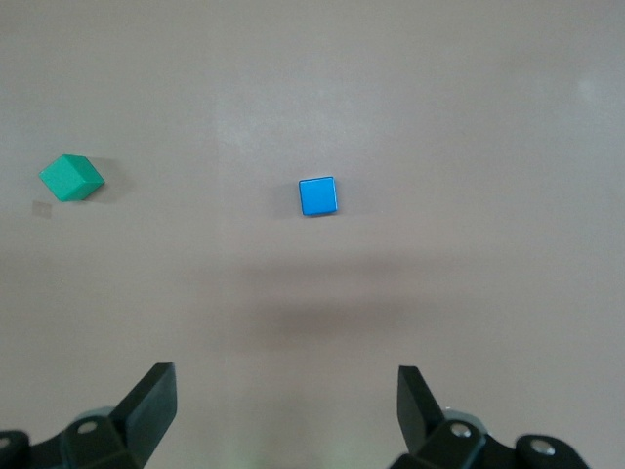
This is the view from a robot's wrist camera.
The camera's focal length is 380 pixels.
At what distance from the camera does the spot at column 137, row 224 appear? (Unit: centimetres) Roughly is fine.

59 cm

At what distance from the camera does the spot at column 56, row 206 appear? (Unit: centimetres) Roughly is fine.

58 cm

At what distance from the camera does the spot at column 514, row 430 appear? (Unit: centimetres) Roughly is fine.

64 cm

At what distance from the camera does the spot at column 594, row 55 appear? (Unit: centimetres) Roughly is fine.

55 cm

